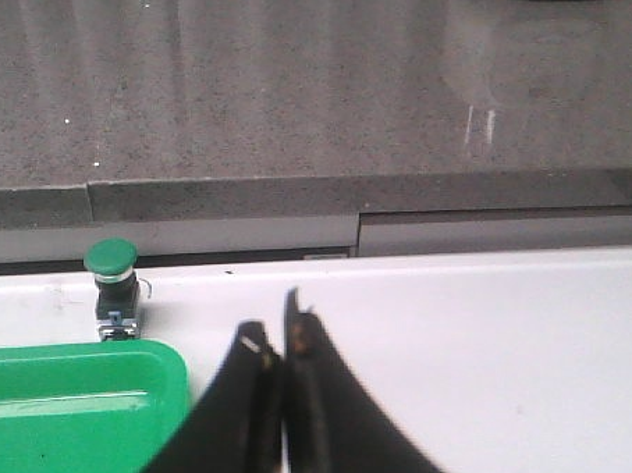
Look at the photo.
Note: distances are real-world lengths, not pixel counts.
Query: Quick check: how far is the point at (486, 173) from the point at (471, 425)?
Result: 0.205 meters.
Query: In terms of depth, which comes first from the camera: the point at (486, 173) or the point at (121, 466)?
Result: The point at (121, 466).
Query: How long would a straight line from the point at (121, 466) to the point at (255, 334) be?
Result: 0.369 meters.
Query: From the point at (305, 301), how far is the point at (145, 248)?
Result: 0.150 meters.
